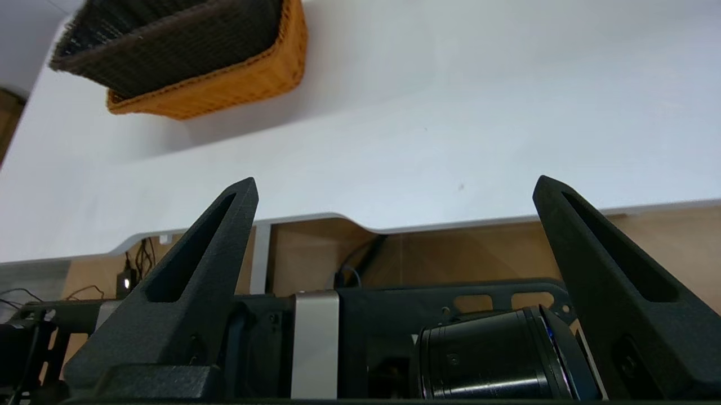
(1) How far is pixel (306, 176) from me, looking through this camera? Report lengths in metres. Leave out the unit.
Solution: 0.400
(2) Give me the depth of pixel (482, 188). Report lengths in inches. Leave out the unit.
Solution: 13.3
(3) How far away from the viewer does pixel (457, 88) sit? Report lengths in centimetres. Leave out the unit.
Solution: 37.7
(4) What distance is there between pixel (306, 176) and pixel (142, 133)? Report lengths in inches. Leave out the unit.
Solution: 11.1
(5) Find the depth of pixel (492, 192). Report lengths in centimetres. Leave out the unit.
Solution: 33.3
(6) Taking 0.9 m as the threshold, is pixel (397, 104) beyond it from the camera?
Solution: nope
